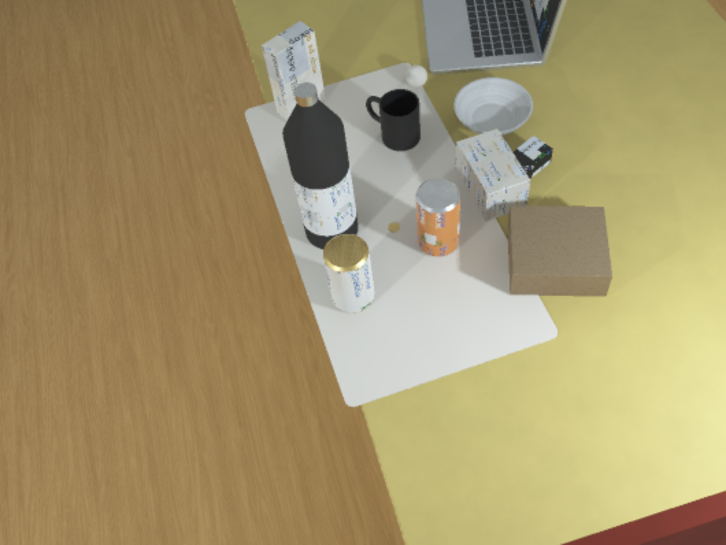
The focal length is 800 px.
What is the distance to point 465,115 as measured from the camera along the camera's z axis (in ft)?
4.676

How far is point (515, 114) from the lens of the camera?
1425mm

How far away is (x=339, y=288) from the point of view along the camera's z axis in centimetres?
117.6

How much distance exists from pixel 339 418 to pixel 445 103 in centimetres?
73.9

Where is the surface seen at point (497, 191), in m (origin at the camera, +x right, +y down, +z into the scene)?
(0.210, -0.127, 1.252)

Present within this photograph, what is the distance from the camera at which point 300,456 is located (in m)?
1.747

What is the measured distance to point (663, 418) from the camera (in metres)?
1.105

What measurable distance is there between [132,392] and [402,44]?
3.262 ft

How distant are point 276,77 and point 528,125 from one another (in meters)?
0.450

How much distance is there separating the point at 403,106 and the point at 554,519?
0.728m

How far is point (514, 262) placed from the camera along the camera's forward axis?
1.192 m

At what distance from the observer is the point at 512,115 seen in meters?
1.428

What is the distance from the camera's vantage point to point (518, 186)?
4.140ft

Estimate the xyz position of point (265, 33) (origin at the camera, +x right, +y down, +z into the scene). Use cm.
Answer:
(-19.8, -48.4, 161.4)

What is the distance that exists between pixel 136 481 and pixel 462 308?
918 mm

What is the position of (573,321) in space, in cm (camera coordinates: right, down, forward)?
(31.1, 7.2, 119.7)

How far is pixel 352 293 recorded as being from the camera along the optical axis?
1183 millimetres
